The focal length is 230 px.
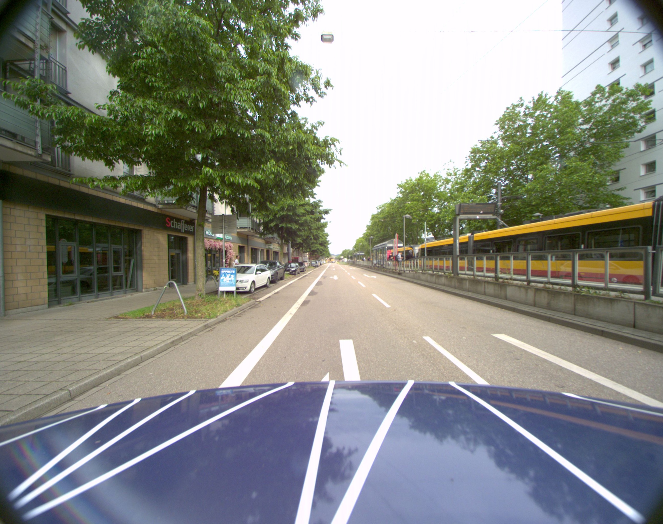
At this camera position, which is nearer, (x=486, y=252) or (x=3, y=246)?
(x=3, y=246)

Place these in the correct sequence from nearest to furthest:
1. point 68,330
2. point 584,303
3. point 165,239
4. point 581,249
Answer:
1. point 584,303
2. point 68,330
3. point 581,249
4. point 165,239

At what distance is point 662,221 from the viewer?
7949 millimetres

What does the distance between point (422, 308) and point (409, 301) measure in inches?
59.1

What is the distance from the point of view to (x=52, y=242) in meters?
7.72

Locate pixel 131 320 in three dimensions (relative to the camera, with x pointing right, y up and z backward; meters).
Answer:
(-5.58, -1.54, -6.45)

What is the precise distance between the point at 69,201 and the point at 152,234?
12.7ft

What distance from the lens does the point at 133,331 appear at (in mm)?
5541

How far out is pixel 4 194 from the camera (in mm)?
6254

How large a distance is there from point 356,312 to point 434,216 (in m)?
37.8

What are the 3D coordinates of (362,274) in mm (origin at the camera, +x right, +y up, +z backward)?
(3141, -1081, -24347)

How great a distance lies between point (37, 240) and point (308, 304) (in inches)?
339

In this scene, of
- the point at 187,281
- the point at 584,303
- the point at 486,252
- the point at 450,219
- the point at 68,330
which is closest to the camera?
the point at 584,303

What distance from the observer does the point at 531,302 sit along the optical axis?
20.3 feet

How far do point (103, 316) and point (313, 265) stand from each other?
47.9m

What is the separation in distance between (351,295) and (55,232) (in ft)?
36.4

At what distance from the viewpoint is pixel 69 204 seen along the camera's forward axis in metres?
7.77

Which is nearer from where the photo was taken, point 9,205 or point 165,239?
point 9,205

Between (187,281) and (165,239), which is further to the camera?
(187,281)

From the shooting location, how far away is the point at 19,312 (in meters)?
6.65

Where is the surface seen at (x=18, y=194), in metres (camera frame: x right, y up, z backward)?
(-8.84, 1.96, -6.54)

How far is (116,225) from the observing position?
966 centimetres

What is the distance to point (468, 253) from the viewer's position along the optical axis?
63.1 feet
